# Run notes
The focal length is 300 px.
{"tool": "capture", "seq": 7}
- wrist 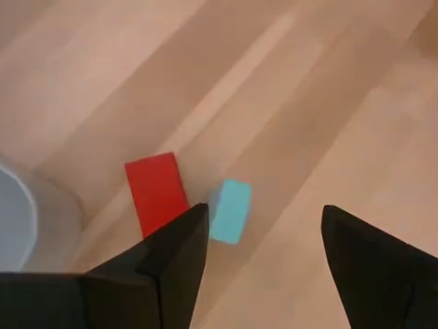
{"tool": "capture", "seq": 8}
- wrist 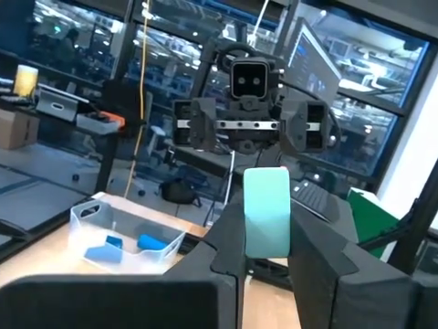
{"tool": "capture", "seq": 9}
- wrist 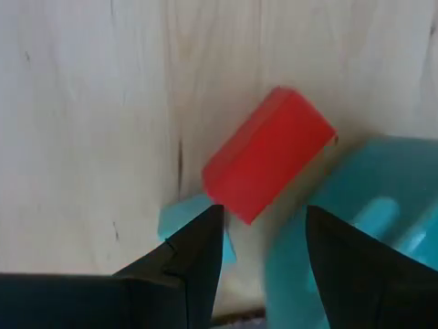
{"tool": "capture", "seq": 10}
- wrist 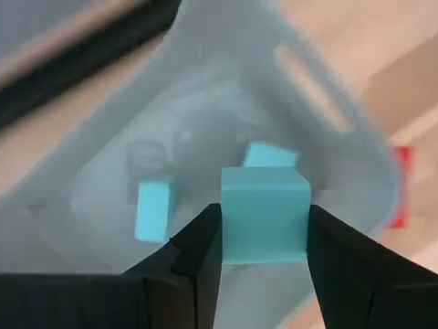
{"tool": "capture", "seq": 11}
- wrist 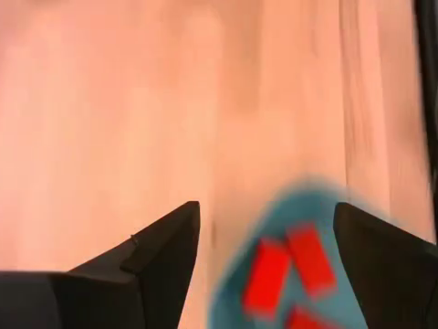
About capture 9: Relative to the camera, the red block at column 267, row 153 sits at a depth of 14 cm.
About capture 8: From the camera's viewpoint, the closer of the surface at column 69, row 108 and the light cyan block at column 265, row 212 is the light cyan block at column 265, row 212.
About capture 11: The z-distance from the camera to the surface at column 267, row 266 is 29 cm.
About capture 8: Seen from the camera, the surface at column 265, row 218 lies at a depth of 10 cm.
